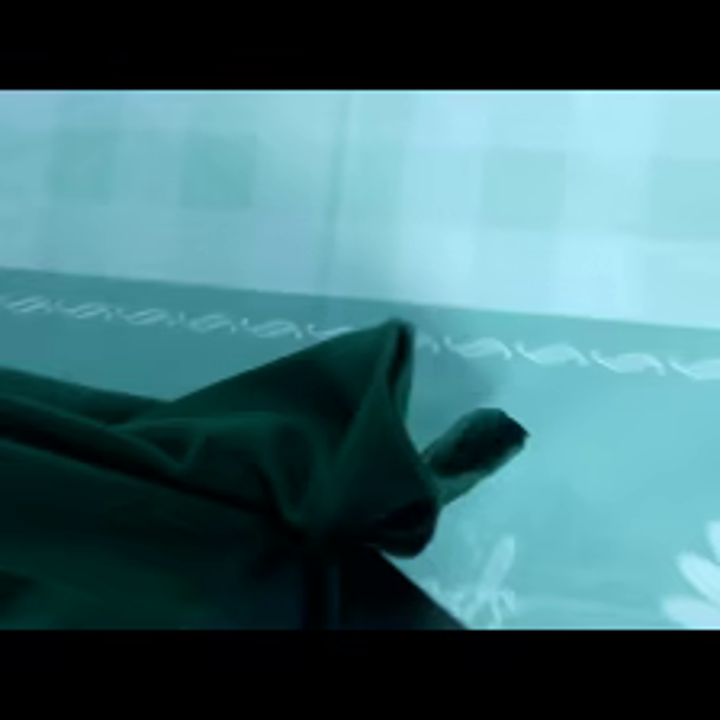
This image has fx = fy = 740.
**Question:** What's the z-distance of the spot at pixel [560, 249] from the camera?
**Answer:** roughly 14.3 inches

**Question:** Estimate the camera's range to the spot at pixel [531, 236].
**Answer:** roughly 14.4 inches

**Question:** What is the distance between the camera and the spot at pixel [576, 162]?
**Answer:** roughly 14.3 inches

**Question:** Depth of the spot at pixel [464, 509] from the viewer?
**Answer:** roughly 14.3 inches

**Question:** What depth would a depth sensor at the camera report for the spot at pixel [692, 351]?
**Answer:** roughly 13.7 inches

